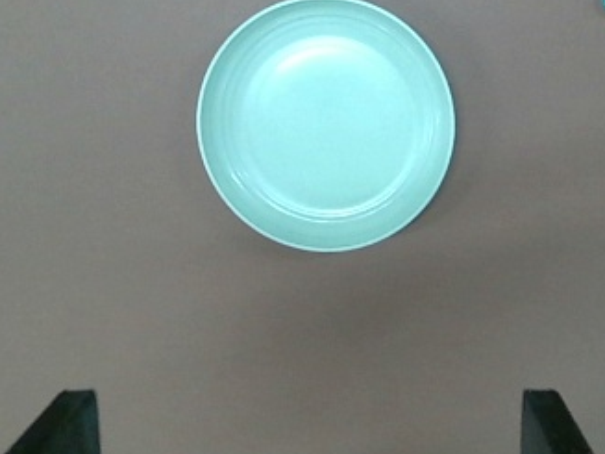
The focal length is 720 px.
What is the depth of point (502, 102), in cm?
56.4
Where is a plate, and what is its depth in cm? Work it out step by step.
Position in the image: (324, 115)
Endpoints: (268, 8), (382, 237)
Size in the image = √((382 − 268)² + (237 − 8)²) = 256 px
Actual size ≈ 19.6 cm
Distance from the camera = focal length × actual size / size in the image = 720 × 19.6 / 256 = 55.1 cm
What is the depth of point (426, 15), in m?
0.56
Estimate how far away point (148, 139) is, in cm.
58.0
